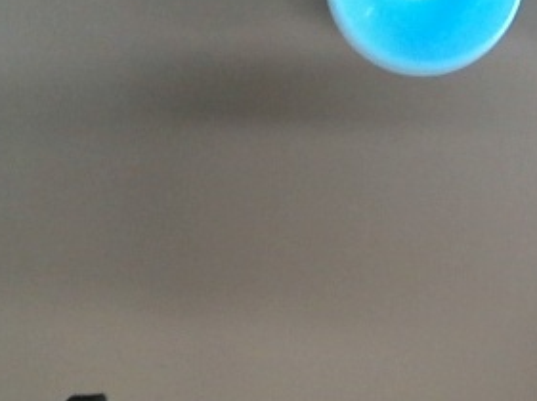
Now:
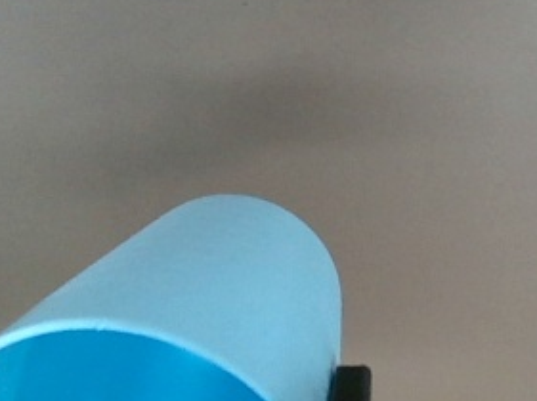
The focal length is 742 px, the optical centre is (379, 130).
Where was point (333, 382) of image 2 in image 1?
on the gripper
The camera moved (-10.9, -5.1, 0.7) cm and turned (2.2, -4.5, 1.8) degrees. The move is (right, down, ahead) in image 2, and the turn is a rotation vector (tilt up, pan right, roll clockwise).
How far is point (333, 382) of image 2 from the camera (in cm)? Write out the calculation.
Match in image 1: it moves with the camera, so can't triangulate
Depth: about 15.1 cm
